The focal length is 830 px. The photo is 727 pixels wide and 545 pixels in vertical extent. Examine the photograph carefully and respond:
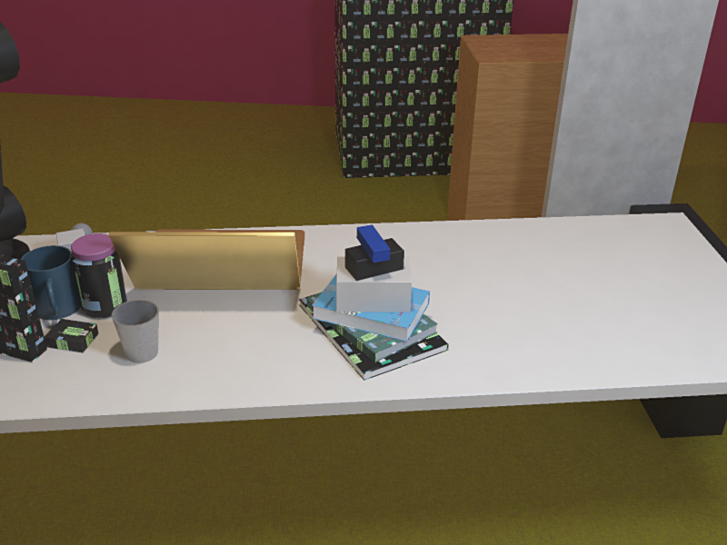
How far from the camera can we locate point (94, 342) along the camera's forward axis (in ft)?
4.713

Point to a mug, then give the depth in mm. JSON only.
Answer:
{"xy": [53, 282], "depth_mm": 1453}

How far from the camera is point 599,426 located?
8.001 ft

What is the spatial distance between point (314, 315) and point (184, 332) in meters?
0.234

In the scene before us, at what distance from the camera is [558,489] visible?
7.321 ft

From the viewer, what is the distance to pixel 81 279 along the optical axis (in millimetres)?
1451

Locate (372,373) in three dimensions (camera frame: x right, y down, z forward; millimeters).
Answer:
(14, 167, 1365)

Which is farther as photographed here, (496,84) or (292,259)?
(496,84)

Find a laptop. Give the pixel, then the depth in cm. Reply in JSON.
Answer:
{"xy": [212, 259], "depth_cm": 147.6}

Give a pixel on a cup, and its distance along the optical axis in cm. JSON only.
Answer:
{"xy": [138, 336], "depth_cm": 135.3}

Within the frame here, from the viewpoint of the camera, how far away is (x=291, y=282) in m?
1.560

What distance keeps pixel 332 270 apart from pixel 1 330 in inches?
24.08

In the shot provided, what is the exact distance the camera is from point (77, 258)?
4.698 ft

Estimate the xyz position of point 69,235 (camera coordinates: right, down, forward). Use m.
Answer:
(-0.578, -0.072, 1.624)

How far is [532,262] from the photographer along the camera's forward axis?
65.98 inches

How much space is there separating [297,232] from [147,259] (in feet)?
1.209

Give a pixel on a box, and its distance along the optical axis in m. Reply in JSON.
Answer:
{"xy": [71, 335], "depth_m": 1.415}

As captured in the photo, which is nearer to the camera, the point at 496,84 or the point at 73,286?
the point at 73,286

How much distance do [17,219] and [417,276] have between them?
774 mm

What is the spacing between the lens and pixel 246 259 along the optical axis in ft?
4.846

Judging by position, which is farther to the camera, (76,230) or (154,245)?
(76,230)
